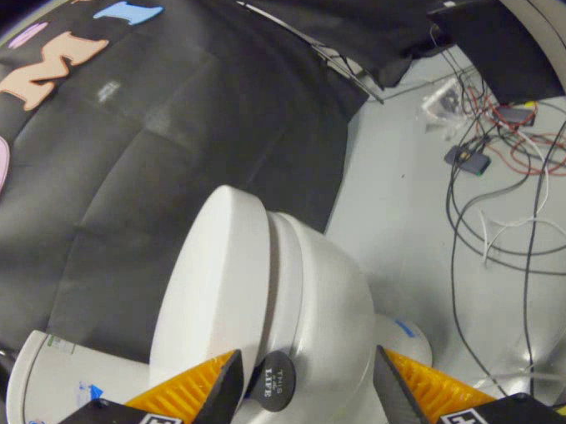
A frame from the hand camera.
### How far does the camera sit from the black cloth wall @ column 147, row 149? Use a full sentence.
The black cloth wall @ column 147, row 149 sits about 629 millimetres away.

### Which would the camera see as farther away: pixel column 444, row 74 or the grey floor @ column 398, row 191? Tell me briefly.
Pixel column 444, row 74, I'd say.

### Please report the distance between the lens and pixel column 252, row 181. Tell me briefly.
About 772 millimetres.

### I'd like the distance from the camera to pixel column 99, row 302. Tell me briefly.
Its depth is about 562 millimetres.

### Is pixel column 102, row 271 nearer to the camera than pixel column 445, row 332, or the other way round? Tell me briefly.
The closer one is pixel column 445, row 332.

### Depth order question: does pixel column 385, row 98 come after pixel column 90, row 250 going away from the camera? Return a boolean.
True

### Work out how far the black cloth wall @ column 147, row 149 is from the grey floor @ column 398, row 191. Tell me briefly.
roughly 663 millimetres

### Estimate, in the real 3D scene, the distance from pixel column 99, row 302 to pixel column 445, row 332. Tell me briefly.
Around 793 millimetres, point to point.

